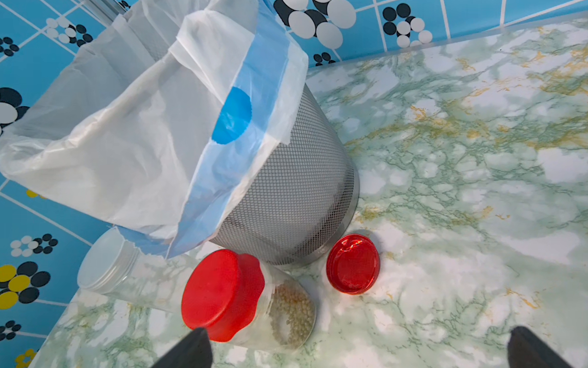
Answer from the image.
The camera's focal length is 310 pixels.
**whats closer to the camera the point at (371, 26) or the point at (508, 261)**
The point at (508, 261) is closer to the camera.

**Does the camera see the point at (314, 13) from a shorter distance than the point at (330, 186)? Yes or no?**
No

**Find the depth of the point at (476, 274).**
That's 10.9 inches.

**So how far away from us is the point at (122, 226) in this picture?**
About 10.9 inches from the camera.

